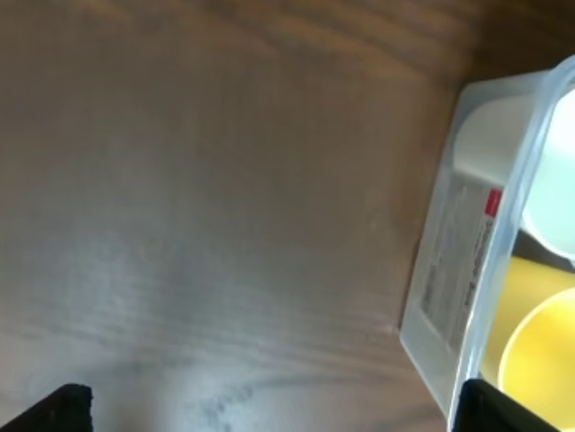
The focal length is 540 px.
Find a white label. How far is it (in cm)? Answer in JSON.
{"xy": [473, 201], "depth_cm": 24.8}
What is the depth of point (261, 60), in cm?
28.1
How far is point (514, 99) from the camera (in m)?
0.235
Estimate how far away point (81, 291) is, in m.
0.300
